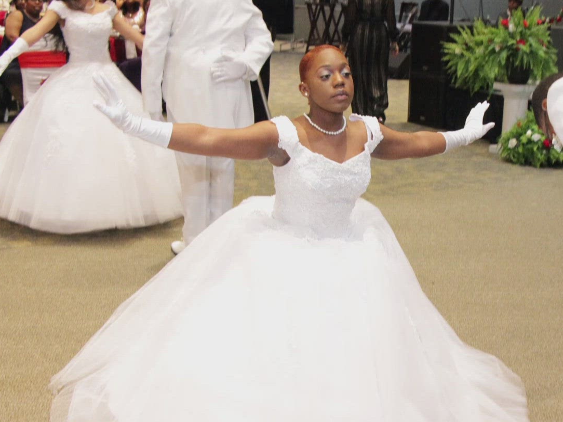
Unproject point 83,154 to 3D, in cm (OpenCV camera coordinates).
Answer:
(-119, -34, 522)

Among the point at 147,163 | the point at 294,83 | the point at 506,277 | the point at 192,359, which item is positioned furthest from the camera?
the point at 294,83

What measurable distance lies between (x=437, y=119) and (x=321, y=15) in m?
2.09

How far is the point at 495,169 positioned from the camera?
7280 millimetres

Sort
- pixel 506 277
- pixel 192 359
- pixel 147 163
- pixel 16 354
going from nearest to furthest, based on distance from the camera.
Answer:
pixel 192 359, pixel 16 354, pixel 506 277, pixel 147 163

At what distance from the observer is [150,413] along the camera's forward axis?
280 cm

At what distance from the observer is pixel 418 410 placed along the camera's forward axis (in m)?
2.74

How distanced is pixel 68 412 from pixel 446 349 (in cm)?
137

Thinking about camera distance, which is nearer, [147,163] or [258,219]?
[258,219]

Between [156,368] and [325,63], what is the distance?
46.6 inches

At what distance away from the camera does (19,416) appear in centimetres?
314

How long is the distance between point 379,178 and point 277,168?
4138 millimetres

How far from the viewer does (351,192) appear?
2.95 m

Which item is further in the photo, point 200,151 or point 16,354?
point 16,354

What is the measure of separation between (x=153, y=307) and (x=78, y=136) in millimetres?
2397

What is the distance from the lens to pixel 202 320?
2.86 meters

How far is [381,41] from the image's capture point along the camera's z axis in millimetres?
8705

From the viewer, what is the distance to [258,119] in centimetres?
807

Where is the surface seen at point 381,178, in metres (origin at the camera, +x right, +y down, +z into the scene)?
(0.85, -0.28, 7.05)

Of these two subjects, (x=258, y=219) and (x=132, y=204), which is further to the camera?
(x=132, y=204)

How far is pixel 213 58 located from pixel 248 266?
2.06m

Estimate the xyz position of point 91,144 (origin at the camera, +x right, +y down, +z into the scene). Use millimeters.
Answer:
(-1158, -407, 5260)

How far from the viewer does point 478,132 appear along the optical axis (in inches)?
126
